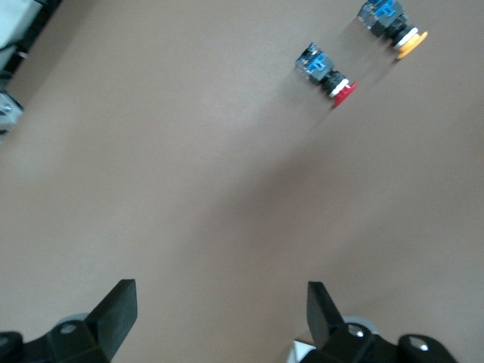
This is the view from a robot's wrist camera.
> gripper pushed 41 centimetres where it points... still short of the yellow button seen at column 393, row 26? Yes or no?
no
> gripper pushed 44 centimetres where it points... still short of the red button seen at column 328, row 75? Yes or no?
no
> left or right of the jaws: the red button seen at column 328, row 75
right
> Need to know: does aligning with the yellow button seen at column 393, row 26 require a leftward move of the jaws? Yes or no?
no
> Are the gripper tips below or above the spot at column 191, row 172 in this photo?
below
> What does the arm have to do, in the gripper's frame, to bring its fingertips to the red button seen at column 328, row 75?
right by 11.8 centimetres, up by 16.9 centimetres, forward by 21.9 centimetres
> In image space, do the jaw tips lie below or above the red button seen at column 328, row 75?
below
